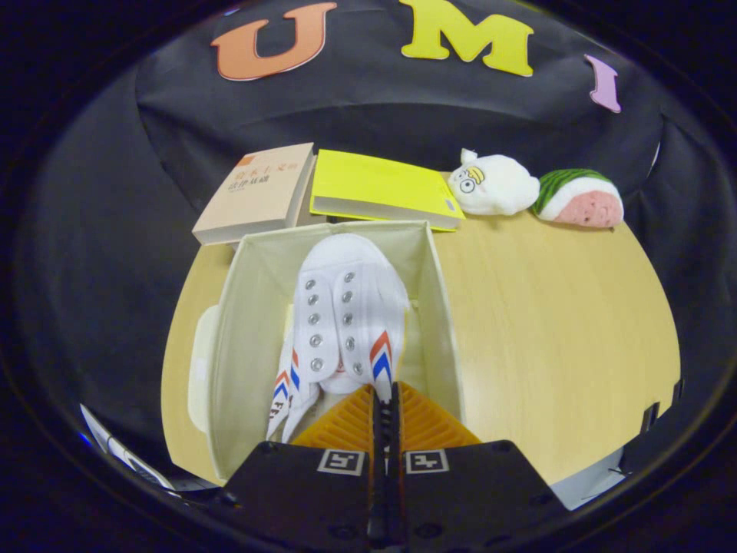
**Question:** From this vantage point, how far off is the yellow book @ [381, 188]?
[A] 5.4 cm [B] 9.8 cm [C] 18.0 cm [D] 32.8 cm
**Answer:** D

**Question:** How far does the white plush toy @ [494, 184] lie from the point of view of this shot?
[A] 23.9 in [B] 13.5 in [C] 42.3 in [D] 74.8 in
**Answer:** B

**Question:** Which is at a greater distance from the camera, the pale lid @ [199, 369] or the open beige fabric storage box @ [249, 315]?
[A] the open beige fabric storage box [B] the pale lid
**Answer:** B

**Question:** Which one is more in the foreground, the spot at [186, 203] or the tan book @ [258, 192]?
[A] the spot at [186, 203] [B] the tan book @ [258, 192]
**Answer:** B

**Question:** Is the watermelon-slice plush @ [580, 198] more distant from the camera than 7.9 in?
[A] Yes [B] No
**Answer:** A

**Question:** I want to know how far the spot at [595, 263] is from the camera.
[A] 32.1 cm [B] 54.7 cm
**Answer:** A

